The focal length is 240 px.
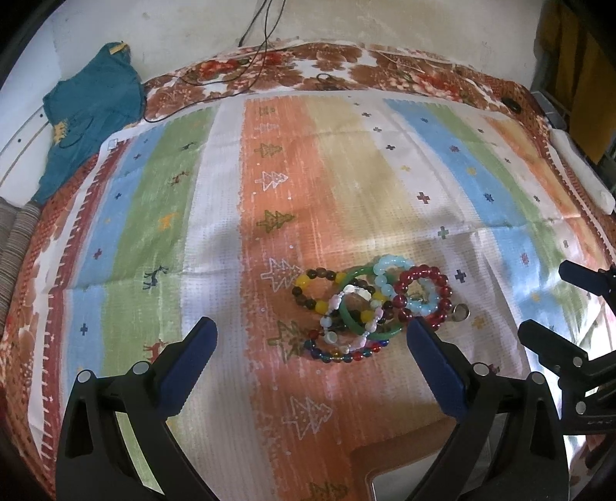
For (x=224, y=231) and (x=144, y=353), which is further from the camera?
(x=224, y=231)

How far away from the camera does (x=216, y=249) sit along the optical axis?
0.790ft

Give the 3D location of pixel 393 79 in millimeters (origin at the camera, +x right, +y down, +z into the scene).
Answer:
(237, -510, 520)

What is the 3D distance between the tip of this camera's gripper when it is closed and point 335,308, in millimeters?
71

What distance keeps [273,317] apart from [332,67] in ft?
2.208

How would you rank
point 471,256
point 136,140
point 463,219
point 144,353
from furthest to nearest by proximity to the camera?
point 136,140
point 463,219
point 471,256
point 144,353

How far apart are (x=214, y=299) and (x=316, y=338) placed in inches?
4.09

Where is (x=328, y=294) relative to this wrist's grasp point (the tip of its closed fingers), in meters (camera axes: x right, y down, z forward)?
(0.016, 0.003, 0.092)

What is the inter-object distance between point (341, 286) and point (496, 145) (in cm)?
55.0

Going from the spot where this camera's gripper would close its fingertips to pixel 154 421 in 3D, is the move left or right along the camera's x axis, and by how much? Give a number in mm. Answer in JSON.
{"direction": "left", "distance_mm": 45}

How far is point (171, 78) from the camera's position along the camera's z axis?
500 millimetres

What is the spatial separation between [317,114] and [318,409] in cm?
45.3

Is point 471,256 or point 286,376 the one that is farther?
point 471,256

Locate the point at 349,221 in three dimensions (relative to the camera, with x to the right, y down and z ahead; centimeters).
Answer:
(4.2, -3.8, 26.3)

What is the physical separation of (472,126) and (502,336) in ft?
1.729

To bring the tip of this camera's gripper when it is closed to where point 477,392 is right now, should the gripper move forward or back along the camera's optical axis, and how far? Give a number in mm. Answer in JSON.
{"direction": "back", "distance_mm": 79}

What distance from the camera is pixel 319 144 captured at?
337 mm

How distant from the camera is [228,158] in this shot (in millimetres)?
319

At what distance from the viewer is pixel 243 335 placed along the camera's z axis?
0.197 m

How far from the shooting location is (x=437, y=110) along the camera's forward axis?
0.455 m

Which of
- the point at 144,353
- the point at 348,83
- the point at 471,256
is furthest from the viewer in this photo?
the point at 348,83

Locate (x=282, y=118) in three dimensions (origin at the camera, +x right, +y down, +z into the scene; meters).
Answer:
(-0.056, -0.250, 0.381)

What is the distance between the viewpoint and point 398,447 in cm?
14.4

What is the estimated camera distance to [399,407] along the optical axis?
0.167 metres

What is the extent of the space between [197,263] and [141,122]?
0.515 meters

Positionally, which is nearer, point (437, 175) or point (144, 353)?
point (144, 353)

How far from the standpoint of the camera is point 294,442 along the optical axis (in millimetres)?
147
